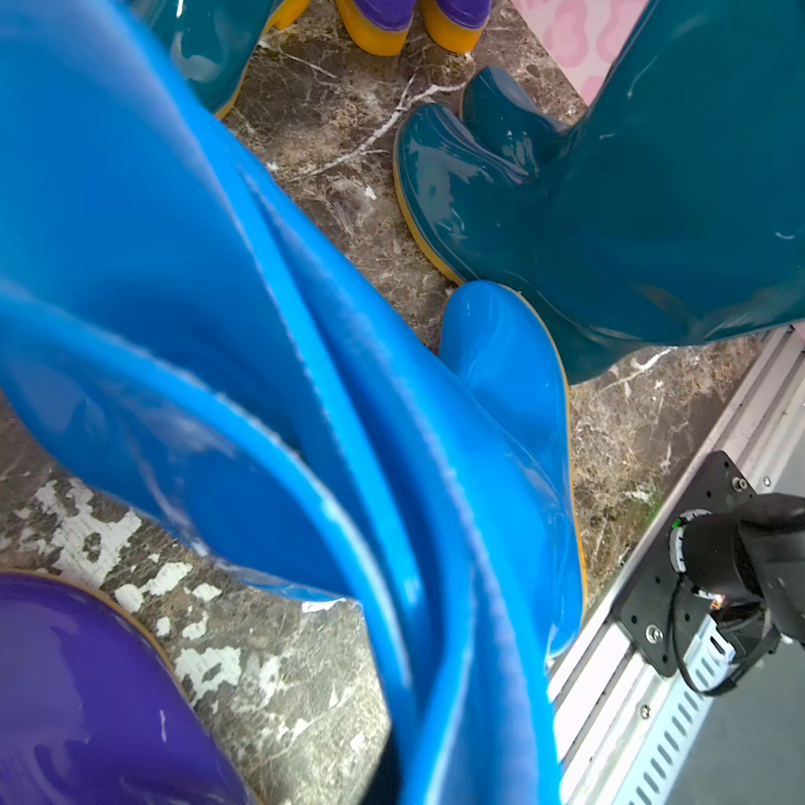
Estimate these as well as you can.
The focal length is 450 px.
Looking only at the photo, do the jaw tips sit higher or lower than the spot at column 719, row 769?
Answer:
higher
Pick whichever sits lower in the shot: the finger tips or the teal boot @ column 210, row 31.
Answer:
the finger tips
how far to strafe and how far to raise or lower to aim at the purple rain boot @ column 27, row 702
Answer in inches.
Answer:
left: 7.4; down: 4.4
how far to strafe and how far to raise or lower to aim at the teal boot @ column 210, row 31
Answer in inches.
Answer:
left: 6.5; up: 6.3
